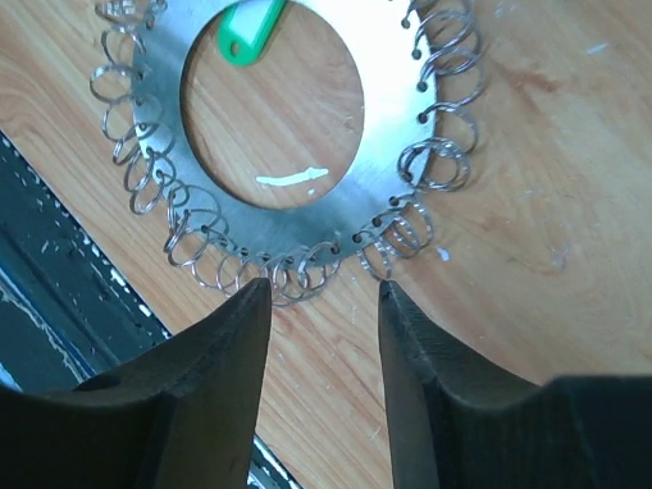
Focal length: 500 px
What's the distance between the spot at pixel (488, 312) and the spot at pixel (459, 158)? (in mm) Use a full sentence.
Answer: The actual distance between the spot at pixel (488, 312) and the spot at pixel (459, 158) is close to 63mm.
Quick sanity check: the spot at pixel (488, 312) more than 300mm out from the camera? (Y/N)
Answer: N
Range to the spot at pixel (226, 337)? (in mm) Use a full sentence.
Answer: The range from the camera to the spot at pixel (226, 337) is 99mm.
How far is it from the spot at pixel (131, 341) over to the spot at pixel (39, 85)? (in mm) Use a full sentence.
Answer: The estimated distance from the spot at pixel (39, 85) to the spot at pixel (131, 341) is 141mm.
